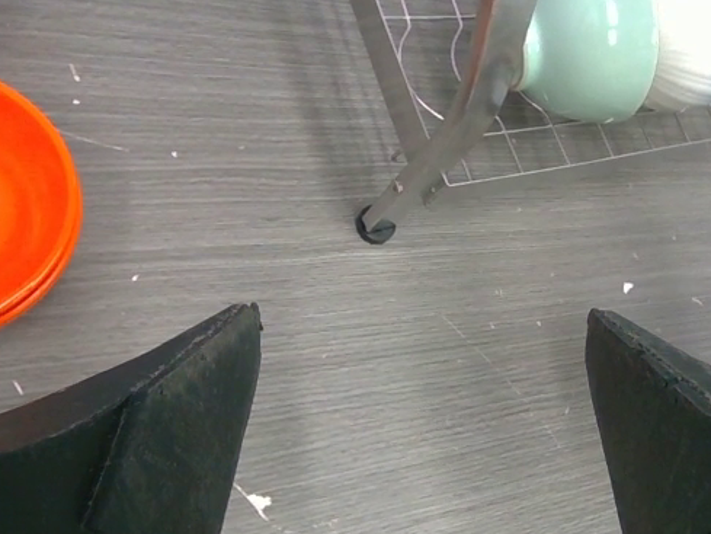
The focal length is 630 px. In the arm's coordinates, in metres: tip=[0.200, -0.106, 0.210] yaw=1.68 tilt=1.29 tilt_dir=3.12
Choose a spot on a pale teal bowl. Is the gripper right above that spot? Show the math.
Pale teal bowl: at (592, 37)
Where the gripper would land: (265, 417)
Offset right in the picture ≈ 0.129 m
Offset up in the picture ≈ 0.187 m
Picture right, in the arm's axes = (cos(yaw), sin(yaw)) = (cos(1.68), sin(1.68)) = (-0.109, 0.994)
Picture up, in the arm's axes = (-sin(yaw), cos(yaw)) = (-0.994, -0.109)
Move = offset right * picture right + offset up * picture up = 0.129 * (-0.109, 0.994) + 0.187 * (-0.994, -0.109) = (-0.200, 0.108) m
Goal = tip + move = (0.200, -0.106) + (-0.200, 0.108) = (0.000, 0.002) m
Distance to move = sqrt((-0.200)^2 + 0.108^2) = 0.227 m
Lined up (within 0.02 m)? 0.227 >= 0.02, so no
